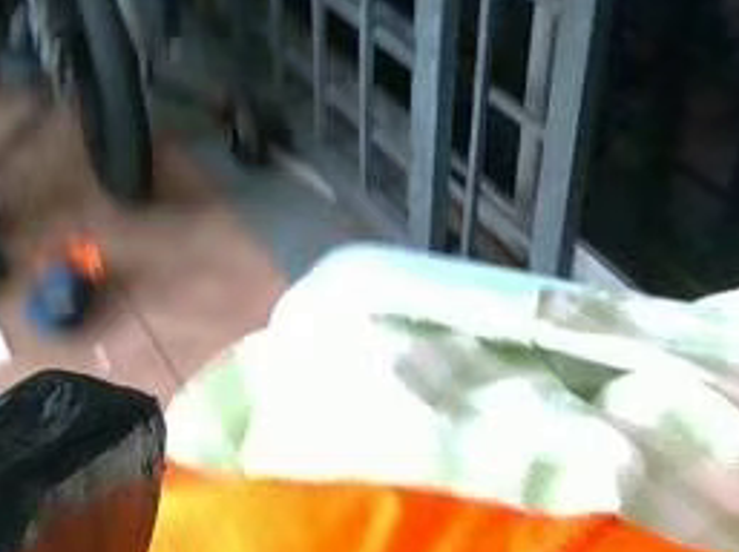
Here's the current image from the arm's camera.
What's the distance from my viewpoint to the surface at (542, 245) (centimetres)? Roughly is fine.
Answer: It's about 124 cm away.
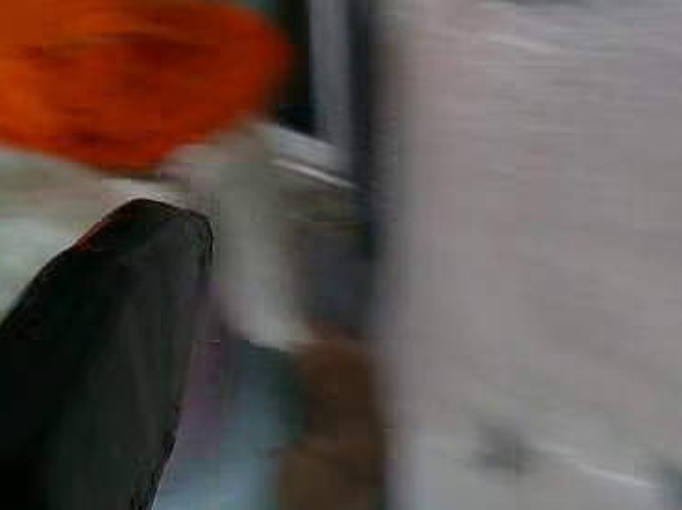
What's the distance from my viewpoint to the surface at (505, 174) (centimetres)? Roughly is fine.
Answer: It's about 35 cm away.
